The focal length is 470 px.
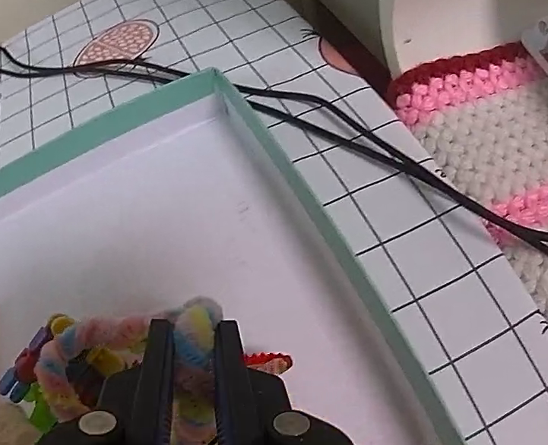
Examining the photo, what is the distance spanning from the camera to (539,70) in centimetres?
23.5

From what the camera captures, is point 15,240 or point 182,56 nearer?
point 15,240

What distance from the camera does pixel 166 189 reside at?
0.723 feet

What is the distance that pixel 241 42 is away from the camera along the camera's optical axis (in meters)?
0.283

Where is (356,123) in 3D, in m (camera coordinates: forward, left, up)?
(0.218, -0.040, 0.047)

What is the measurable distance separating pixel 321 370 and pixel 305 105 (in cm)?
13.8

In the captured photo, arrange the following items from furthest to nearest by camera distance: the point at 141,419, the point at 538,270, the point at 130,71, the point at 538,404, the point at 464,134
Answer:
1. the point at 130,71
2. the point at 464,134
3. the point at 538,270
4. the point at 538,404
5. the point at 141,419

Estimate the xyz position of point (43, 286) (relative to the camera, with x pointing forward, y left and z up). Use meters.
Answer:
(0.199, 0.107, -0.031)

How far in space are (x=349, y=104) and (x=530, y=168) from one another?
0.328 feet

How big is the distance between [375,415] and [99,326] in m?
0.098

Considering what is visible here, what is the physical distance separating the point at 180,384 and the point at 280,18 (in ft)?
0.830

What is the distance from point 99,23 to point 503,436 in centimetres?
37.8

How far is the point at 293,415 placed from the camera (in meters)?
0.082

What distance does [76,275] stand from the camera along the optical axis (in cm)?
20.0

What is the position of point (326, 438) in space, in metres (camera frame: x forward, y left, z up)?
(0.077, -0.011, -0.038)

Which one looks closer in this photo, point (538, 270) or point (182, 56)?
point (538, 270)

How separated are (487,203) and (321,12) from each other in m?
0.353

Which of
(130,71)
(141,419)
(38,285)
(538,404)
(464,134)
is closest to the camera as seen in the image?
(141,419)

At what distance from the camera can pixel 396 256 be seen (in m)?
0.187

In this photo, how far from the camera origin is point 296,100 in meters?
0.245

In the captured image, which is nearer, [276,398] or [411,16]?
[276,398]

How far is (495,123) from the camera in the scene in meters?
0.223

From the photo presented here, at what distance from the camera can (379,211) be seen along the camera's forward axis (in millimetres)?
200
